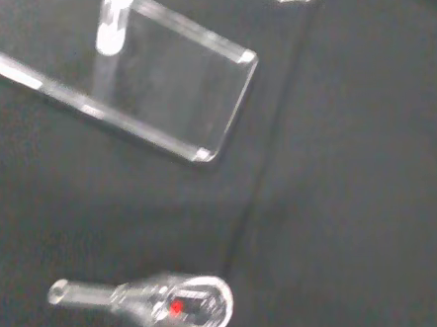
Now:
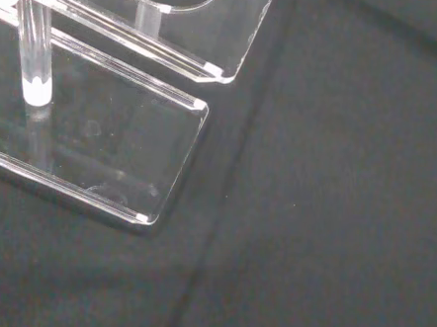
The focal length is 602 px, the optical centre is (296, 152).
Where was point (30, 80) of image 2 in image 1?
[104, 31]
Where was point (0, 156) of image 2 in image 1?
[78, 98]
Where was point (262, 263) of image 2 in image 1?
[306, 198]
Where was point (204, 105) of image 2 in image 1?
[252, 56]
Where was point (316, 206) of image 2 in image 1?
[352, 151]
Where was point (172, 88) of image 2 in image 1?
[224, 41]
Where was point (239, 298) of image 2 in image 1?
[288, 228]
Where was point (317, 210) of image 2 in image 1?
[353, 154]
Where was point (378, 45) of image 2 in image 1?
[403, 9]
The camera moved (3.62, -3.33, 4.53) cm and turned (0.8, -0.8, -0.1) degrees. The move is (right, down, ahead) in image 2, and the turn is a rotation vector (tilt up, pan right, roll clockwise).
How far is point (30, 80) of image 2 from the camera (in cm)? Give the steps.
Match in image 1: (104, 31)
Lens distortion: small
Without the rotation = (104, 31) rotated by (-0.8, 0.8, 0.1) degrees = (114, 40)
Disparity in x = 114 - 30 = 84 px
Pixels from centre = 114 - 296 = -182 px
Depth = (focal length * move right - pixels from centre * move ahead) / disparity = (602 * 3.62 - (-182) * 4.53) / 84 = (2179.24 - (-824.46)) / 84 = 3003.7 / 84 = 35.8 cm
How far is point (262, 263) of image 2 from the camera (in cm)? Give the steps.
Match in image 1: (306, 198)
Lens distortion: small
Without the rotation = (306, 198) rotated by (-0.8, 0.8, 0.1) degrees = (314, 207)
Disparity in y = 207 - 263 = -56 px
Pixels from centre = 207 - 152 = 55 px
Depth = (focal length * move down - pixels from centre * move ahead) / disparity = (602 * (-3.33) - 55 * 4.53) / (-56) = (-2004.66 - 249.15) / (-56) = -2253.81 / (-56) = 40.2 cm
